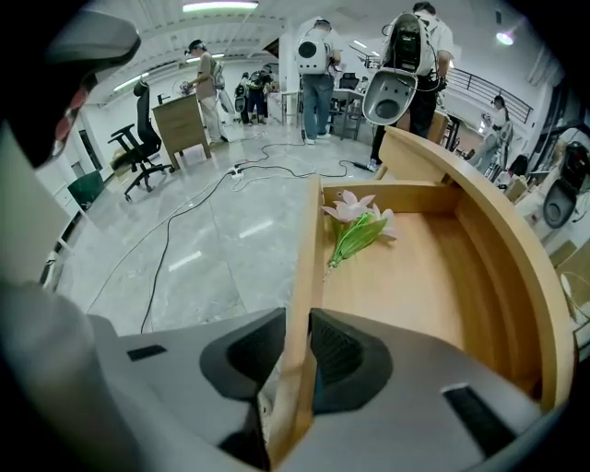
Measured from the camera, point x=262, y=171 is 1018 millimetres away.
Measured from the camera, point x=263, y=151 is 1339 millimetres away.
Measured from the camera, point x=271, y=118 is 2785 millimetres away.
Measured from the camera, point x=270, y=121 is 2842 millimetres away.
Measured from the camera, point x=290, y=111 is 2616 millimetres away.
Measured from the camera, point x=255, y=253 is 549 millimetres away.
